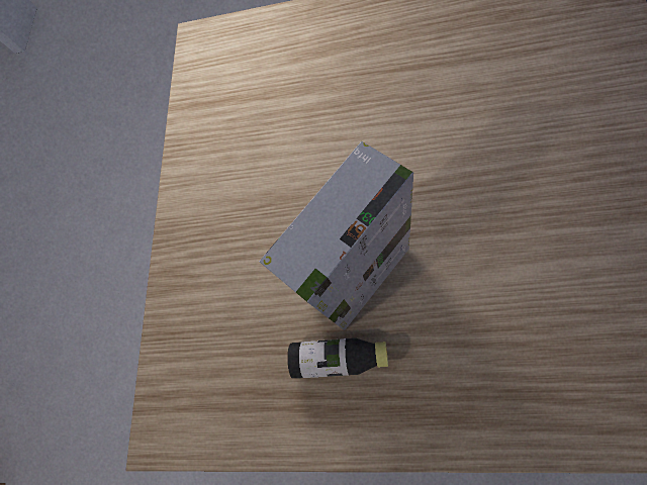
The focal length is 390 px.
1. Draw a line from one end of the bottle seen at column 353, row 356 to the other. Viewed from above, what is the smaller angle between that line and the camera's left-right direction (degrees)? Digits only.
3
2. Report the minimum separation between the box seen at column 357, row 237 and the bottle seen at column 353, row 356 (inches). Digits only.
0.5
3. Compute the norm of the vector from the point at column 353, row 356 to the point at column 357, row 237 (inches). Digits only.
7.9
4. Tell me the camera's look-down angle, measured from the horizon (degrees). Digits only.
68
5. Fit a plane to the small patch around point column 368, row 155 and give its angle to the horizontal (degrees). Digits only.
0
